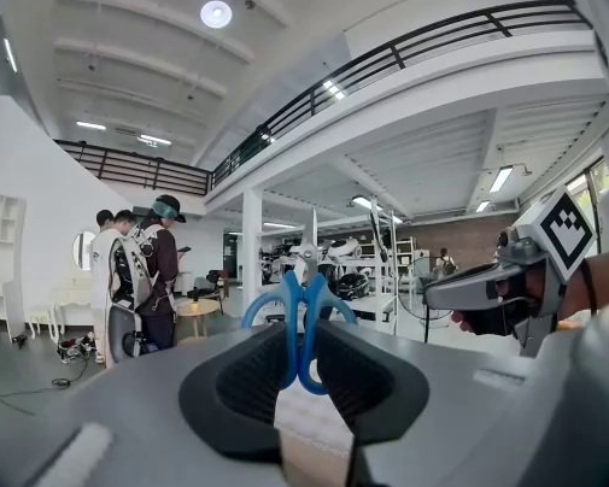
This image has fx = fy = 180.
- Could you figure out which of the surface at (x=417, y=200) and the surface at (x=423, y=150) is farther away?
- the surface at (x=417, y=200)
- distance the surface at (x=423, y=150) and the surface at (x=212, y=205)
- about 433 cm
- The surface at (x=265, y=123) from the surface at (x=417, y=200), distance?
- about 405 cm
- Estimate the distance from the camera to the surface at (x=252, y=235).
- about 279 cm
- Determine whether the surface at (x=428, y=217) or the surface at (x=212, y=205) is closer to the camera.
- the surface at (x=212, y=205)
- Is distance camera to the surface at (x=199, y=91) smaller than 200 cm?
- no
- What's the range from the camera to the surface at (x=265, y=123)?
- about 293 cm
